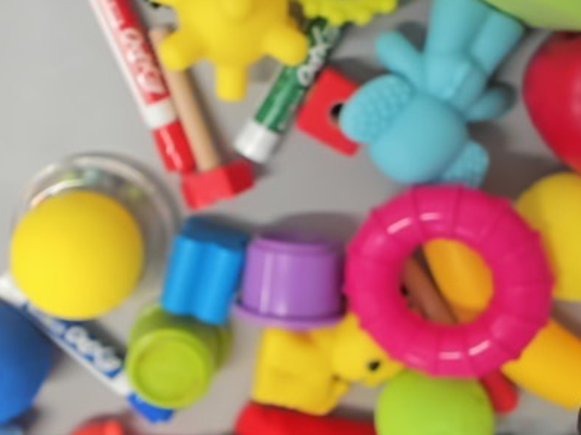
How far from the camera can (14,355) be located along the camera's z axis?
38.0 cm

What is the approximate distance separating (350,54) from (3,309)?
0.732ft

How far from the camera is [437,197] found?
0.336m

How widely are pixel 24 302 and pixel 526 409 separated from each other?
0.931 ft

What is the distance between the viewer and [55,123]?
387 mm

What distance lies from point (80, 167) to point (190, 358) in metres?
0.113

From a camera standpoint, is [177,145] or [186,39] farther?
[177,145]

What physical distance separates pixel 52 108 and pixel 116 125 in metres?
0.033

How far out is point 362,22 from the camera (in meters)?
0.341

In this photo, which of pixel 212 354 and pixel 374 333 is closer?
pixel 374 333

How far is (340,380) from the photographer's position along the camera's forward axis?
41.1cm

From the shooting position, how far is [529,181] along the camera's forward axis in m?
0.388

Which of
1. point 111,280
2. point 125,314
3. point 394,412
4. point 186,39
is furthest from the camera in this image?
point 125,314

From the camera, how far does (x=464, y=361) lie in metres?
0.350

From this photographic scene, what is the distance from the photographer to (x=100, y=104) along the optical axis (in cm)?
38.3

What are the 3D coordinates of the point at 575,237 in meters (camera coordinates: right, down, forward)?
(0.129, 0.009, 0.343)

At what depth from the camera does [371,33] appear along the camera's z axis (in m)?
0.366

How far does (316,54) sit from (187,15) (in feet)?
0.214

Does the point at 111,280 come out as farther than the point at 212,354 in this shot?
No

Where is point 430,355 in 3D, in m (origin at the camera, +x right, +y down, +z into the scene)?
(0.066, 0.066, 0.356)

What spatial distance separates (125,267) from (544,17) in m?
0.220

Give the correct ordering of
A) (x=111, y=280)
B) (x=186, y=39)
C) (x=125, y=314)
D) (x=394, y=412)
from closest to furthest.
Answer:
1. (x=186, y=39)
2. (x=111, y=280)
3. (x=394, y=412)
4. (x=125, y=314)

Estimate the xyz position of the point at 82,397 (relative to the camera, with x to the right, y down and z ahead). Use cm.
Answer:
(-12.1, 10.5, 43.8)
